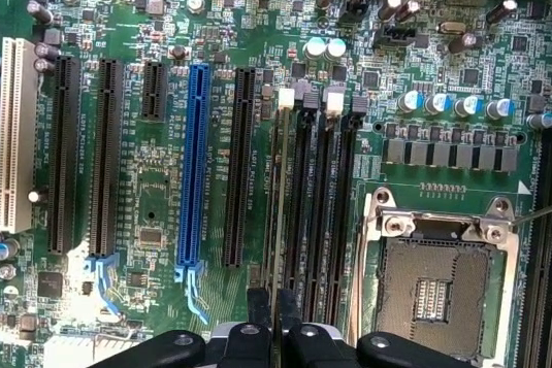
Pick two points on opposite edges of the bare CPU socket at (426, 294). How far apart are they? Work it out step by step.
Physical span: about 4.9 cm
Edges: (380, 289), (482, 301)
Span in the image = sqrt((482 - 380)^2 + (301 - 289)^2) = 103 px
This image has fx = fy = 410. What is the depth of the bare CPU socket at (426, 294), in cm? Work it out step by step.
Distance from the camera = focal length * physical span / span in the image = 410 * 4.9 / 103 = 19.5 cm
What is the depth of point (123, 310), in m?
0.19
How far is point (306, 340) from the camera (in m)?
0.11
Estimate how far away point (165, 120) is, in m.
0.19
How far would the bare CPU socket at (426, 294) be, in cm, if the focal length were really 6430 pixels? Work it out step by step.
Distance from the camera = focal length * physical span / span in the image = 6430 * 4.9 / 103 = 305.9 cm
